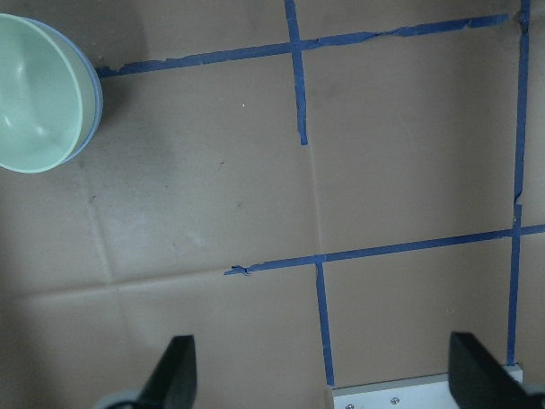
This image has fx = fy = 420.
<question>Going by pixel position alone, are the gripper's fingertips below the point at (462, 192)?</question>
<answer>Yes</answer>
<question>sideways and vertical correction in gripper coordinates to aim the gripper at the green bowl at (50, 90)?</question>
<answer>Left by 25.1 cm and up by 13.7 cm</answer>
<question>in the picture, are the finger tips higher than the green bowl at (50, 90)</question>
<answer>No</answer>
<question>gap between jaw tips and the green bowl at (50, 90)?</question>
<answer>About 39.2 cm</answer>
